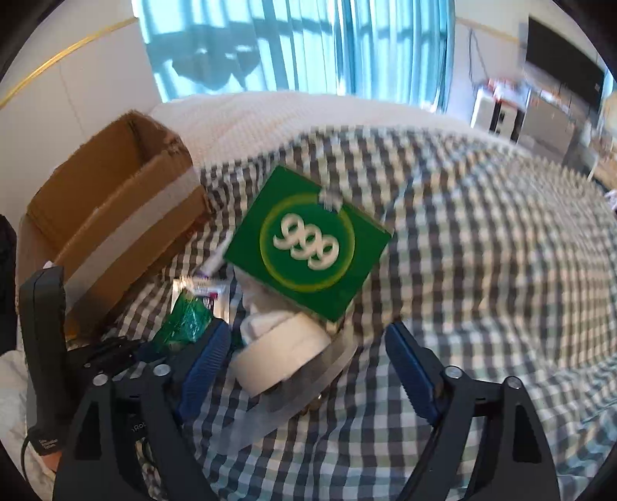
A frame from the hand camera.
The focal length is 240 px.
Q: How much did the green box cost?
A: The photo doesn't show what the green box cost.
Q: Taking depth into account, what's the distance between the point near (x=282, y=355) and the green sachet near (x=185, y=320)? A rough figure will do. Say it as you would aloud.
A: eleven centimetres
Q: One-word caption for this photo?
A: Bedroom
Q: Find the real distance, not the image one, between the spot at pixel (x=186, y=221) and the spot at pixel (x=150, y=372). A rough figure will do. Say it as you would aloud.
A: twenty-two centimetres
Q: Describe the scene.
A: A bed with a dark and white checked cover has a green box, an open cardboard box and several small items lying on it. Black gripper parts with blue pads reach in from the bottom of the view. Behind the bed are light blue curtains and a dark screen on the wall.
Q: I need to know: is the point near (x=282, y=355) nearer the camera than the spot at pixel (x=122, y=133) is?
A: yep
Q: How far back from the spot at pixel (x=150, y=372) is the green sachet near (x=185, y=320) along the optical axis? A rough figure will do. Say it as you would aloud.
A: thirteen centimetres
